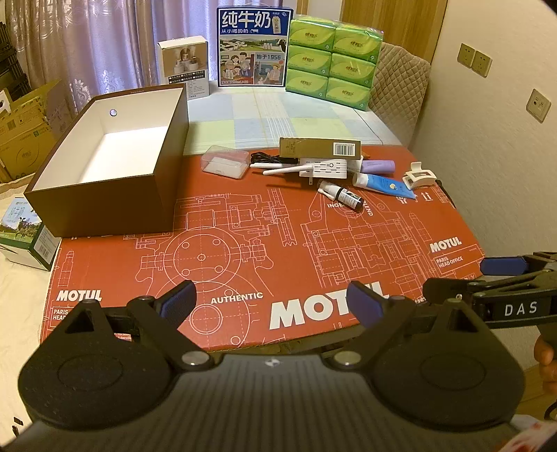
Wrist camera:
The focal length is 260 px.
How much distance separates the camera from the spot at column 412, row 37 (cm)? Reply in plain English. Close to 76.1cm.
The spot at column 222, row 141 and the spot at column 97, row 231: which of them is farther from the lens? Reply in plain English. Looks like the spot at column 222, row 141.
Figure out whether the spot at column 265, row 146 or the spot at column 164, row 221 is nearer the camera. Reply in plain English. I'd say the spot at column 164, row 221.
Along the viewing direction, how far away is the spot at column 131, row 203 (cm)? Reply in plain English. 32.9cm from the camera.
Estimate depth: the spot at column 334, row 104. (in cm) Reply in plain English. The spot at column 334, row 104 sits about 73.3cm away.
